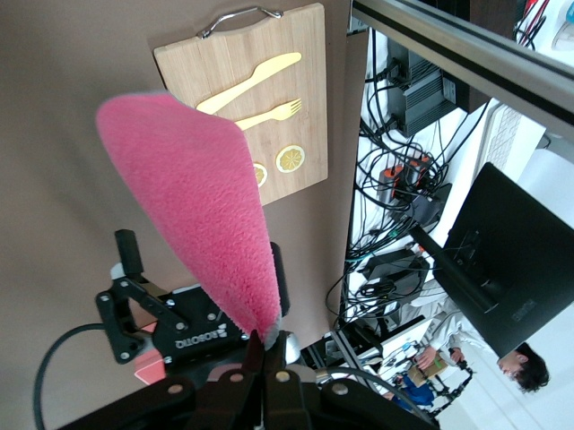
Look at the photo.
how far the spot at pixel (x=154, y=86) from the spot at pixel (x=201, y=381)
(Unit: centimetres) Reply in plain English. The spot at pixel (x=154, y=86) and the spot at pixel (x=201, y=381) sit about 36.7 centimeters from each other.
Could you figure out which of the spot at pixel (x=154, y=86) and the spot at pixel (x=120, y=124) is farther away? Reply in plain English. Depth comparison of the spot at pixel (x=154, y=86) and the spot at pixel (x=120, y=124): the farther is the spot at pixel (x=154, y=86).
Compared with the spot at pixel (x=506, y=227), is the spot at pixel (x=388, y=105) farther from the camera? no
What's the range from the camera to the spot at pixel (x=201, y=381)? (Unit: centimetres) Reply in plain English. The image puts the spot at pixel (x=201, y=381) at a depth of 28.3 centimeters.
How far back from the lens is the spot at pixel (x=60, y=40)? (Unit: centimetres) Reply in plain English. Along the camera's viewing axis, the spot at pixel (x=60, y=40) is 38.1 centimeters out.
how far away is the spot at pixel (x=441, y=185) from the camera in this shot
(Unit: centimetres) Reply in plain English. The distance from the camera to the spot at pixel (x=441, y=185) is 92.9 centimeters.
